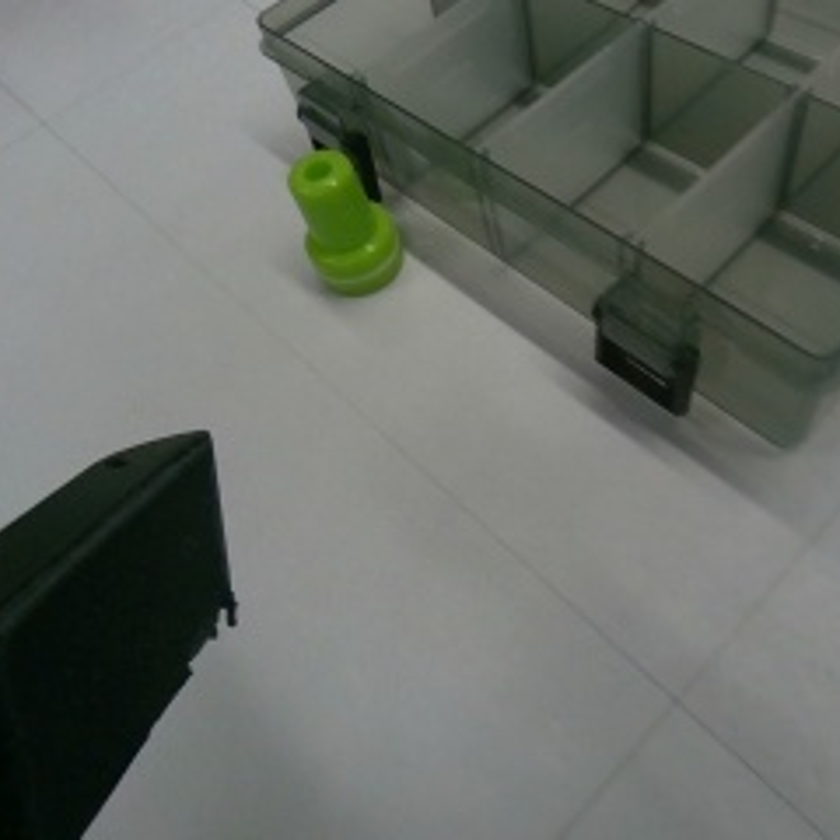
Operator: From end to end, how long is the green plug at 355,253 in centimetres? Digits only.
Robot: 3.9
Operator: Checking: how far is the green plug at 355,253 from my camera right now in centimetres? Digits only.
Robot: 21.3
